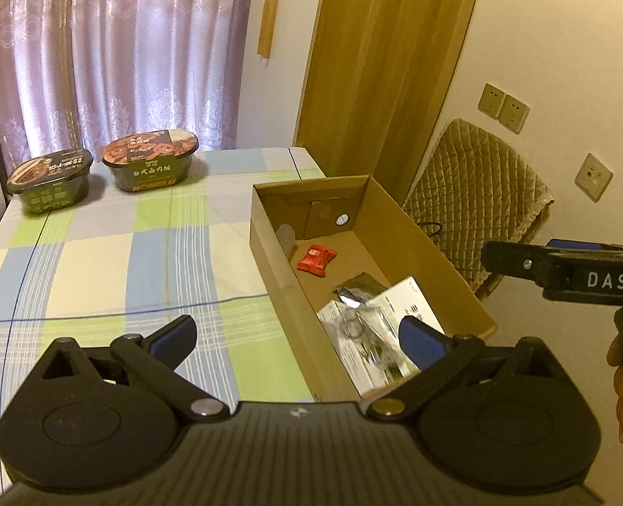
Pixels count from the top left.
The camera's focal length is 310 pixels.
Where in the image can you see a checked tablecloth?
(x=97, y=260)
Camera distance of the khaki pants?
I'd need a view that shows the khaki pants, and this one doesn't.
What is the true 3D distance from the red packet near (x=317, y=258) to the surface at (x=248, y=255)?
That's roughly 11.6 centimeters.
